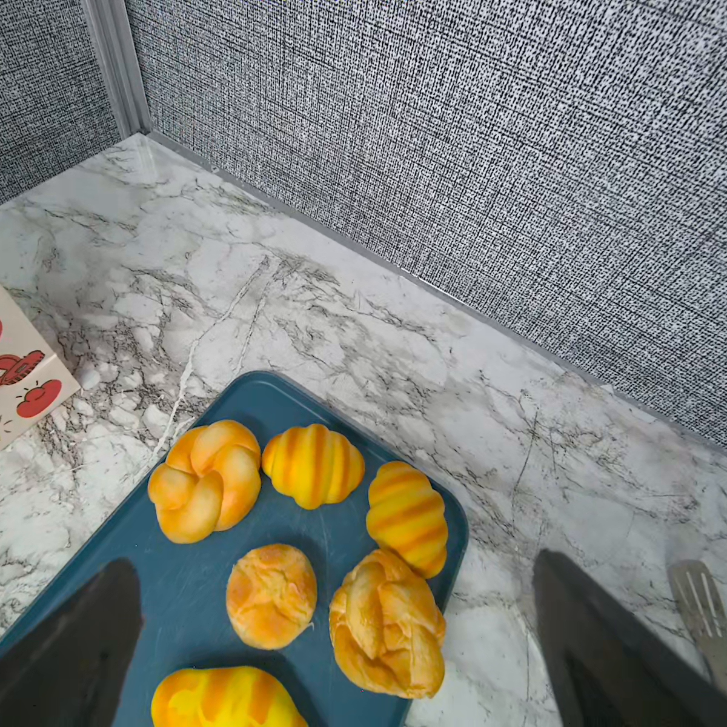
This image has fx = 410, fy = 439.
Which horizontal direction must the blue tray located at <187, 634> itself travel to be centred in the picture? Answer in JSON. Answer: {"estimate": "right"}
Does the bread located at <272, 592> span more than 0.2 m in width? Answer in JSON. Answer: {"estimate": false}
